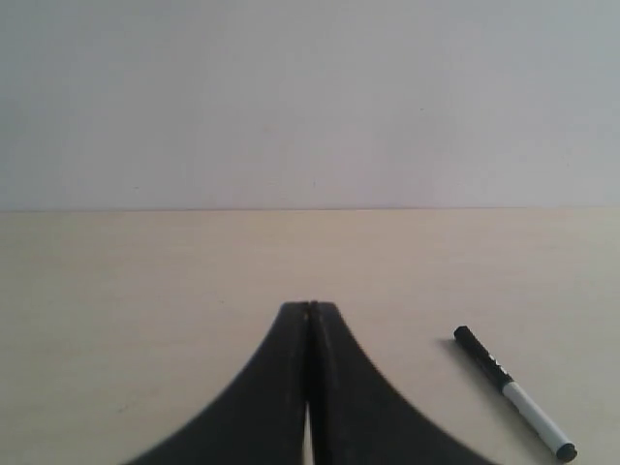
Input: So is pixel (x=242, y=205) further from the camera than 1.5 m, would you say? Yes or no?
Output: no
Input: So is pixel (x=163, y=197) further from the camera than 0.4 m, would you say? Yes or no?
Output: yes
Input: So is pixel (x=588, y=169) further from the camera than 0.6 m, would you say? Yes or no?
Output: yes
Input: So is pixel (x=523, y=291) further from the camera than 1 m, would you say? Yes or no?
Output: no
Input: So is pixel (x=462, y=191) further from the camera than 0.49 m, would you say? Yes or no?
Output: yes
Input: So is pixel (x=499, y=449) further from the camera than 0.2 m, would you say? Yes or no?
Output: yes
